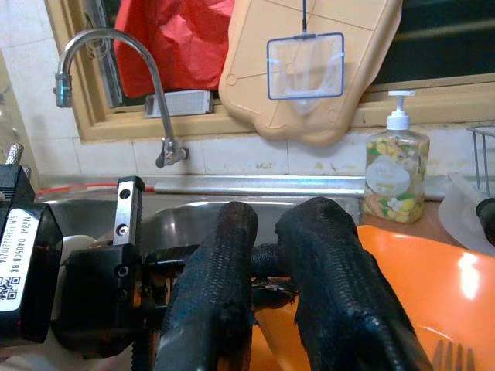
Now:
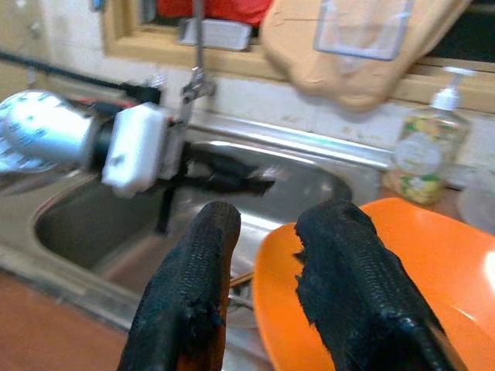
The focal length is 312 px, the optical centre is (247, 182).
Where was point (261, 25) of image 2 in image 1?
[219, 87]
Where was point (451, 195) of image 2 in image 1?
[433, 207]
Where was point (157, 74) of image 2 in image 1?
[132, 149]
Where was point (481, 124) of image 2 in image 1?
[443, 135]
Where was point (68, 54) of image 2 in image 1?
[48, 148]
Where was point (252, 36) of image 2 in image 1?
[214, 98]
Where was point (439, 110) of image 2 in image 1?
[395, 130]
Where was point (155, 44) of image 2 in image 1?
[127, 123]
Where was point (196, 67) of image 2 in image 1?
[166, 136]
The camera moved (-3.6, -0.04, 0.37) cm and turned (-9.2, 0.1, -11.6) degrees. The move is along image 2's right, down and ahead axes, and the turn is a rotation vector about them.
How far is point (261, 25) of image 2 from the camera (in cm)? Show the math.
In image 1: (219, 87)
Lens distortion: small
With the camera's turn undone = (219, 87) rotated by (9.2, -0.1, 11.6) degrees = (243, 25)
Parallax in x = 243 - 261 = -18 px
Pixels from centre = 243 - 247 = -4 px
Depth = (focal length * move right - pixels from centre * move ahead) / parallax = (312 * (-3.6) - (-4) * 0.37) / (-18) = (-1123.2 - (-1.48)) / (-18) = -1121.72 / (-18) = 62.3 cm
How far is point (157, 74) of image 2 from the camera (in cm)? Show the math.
In image 1: (132, 149)
Lens distortion: small
With the camera's turn undone = (132, 149) rotated by (9.2, -0.1, 11.6) degrees = (142, 74)
Parallax in x = 142 - 157 = -15 px
Pixels from centre = 142 - 247 = -105 px
Depth = (focal length * move right - pixels from centre * move ahead) / parallax = (312 * (-3.6) - (-105) * 0.37) / (-15) = (-1123.2 - (-38.85)) / (-15) = -1084.35 / (-15) = 72.3 cm
